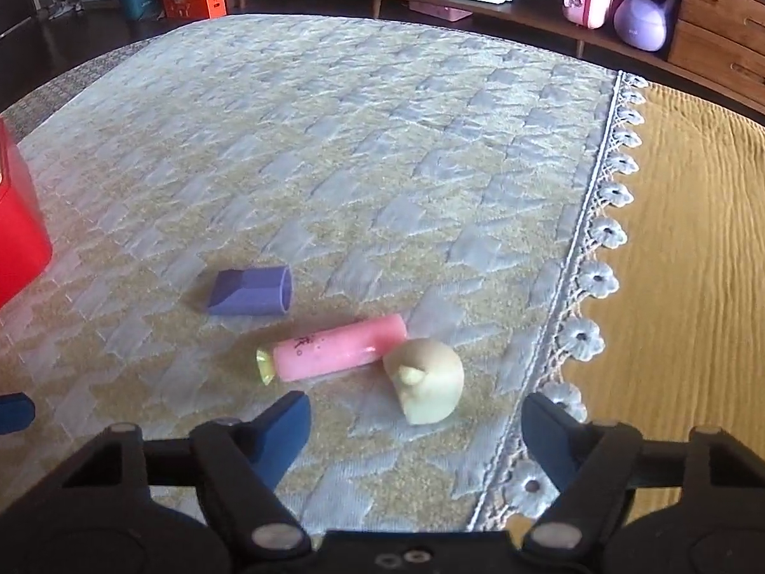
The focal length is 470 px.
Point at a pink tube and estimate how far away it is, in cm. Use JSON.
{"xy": [363, 342], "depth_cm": 17.8}
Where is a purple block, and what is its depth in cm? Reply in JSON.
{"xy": [261, 290], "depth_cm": 19.1}
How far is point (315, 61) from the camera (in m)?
0.37
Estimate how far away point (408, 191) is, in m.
0.25
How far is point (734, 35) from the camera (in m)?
0.94
